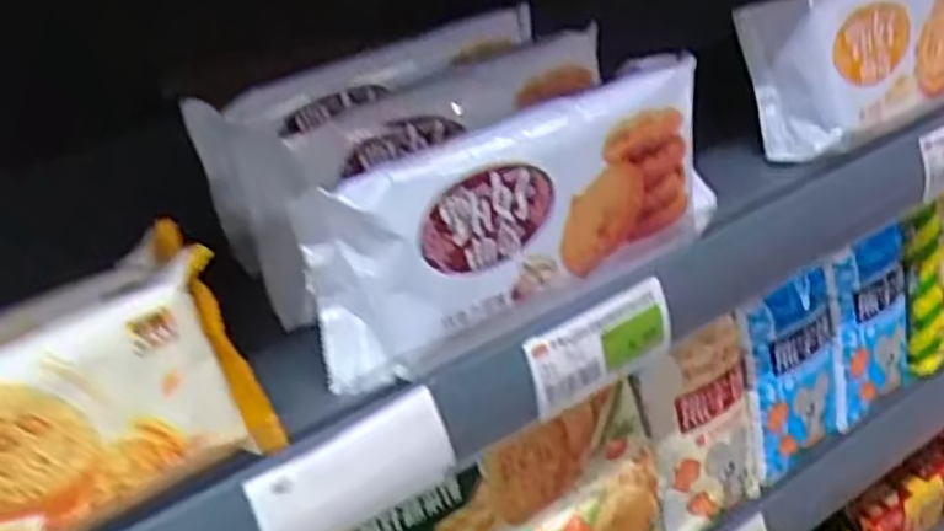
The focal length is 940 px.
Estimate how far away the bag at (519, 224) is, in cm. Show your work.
Opposite edges: (316, 302), (692, 150)
Actual size ~ 18.0 cm
Size in pixels = sqrt((692 - 316)**2 + (302 - 150)**2) = 406 px
Depth = focal length * actual size / size in pixels = 940 * 18.0 / 406 = 41.7 cm
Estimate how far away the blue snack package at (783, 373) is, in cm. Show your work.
Opposite edges: (821, 263), (764, 484)
Actual size ~ 15.2 cm
Size in pixels = sqrt((821 - 764)**2 + (484 - 263)**2) = 228 px
Depth = focal length * actual size / size in pixels = 940 * 15.2 / 228 = 62.7 cm
